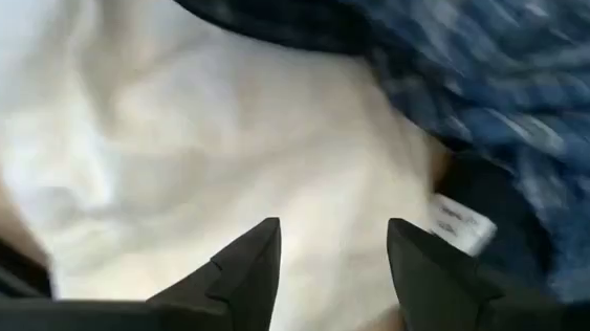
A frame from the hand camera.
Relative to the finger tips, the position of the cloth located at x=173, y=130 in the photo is higher.
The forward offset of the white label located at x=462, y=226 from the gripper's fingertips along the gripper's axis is 15.7 cm.
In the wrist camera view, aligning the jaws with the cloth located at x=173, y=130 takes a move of 7.5 cm to the left and 2.1 cm up.
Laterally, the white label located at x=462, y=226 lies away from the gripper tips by 11.9 cm to the right.
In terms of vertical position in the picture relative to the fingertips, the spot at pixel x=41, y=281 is further down.
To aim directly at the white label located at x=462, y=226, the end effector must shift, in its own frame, down.
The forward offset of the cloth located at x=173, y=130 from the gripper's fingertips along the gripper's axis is 6.5 cm.
